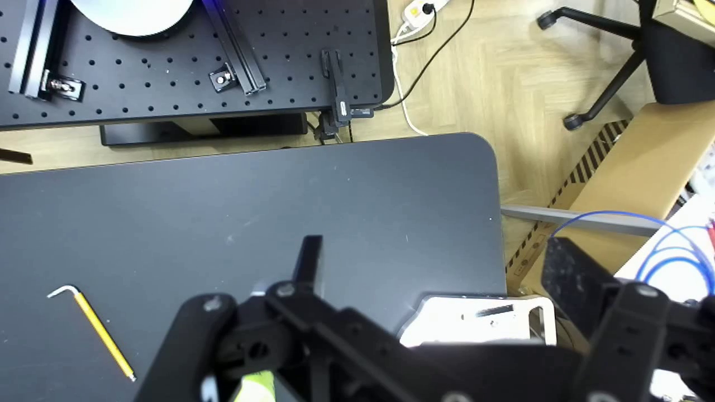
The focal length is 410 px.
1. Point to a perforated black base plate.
x=167, y=67
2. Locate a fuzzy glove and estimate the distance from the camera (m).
I don't see the fuzzy glove anywhere in the frame.
